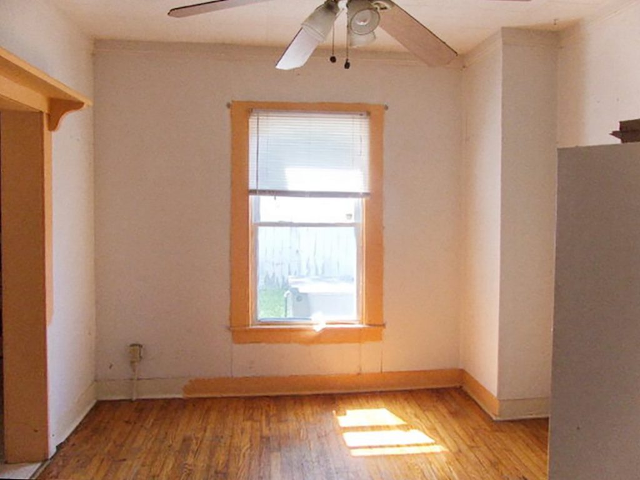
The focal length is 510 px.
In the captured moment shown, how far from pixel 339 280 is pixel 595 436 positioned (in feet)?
8.19

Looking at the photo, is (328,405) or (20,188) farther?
(328,405)

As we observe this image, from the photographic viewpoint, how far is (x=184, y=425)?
323cm

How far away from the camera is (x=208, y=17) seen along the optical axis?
312cm

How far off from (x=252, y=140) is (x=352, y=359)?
1794 mm

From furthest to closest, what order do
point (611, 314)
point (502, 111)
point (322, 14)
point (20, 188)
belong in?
1. point (502, 111)
2. point (20, 188)
3. point (322, 14)
4. point (611, 314)

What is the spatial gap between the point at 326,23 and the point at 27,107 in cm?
156

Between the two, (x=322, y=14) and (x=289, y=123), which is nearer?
(x=322, y=14)

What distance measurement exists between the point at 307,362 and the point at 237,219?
1.19m

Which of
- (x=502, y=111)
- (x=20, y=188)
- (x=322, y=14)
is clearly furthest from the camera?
(x=502, y=111)

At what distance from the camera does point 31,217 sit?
2646mm

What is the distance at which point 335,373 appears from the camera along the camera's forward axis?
3.84m

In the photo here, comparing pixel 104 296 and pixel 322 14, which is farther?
pixel 104 296

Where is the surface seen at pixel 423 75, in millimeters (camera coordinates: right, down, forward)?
(775, -1229, 3807)

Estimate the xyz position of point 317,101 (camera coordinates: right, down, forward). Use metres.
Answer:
(-0.02, -1.01, 3.70)

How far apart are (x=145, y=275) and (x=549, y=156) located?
9.51ft

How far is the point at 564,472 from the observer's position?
5.03 ft

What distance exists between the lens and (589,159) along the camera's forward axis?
143 cm

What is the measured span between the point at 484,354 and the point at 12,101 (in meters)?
3.20

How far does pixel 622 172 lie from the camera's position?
1.36m

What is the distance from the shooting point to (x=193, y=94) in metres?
3.62

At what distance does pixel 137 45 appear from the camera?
354cm

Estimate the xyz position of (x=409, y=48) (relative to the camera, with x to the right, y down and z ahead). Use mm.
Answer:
(390, -833, 2209)
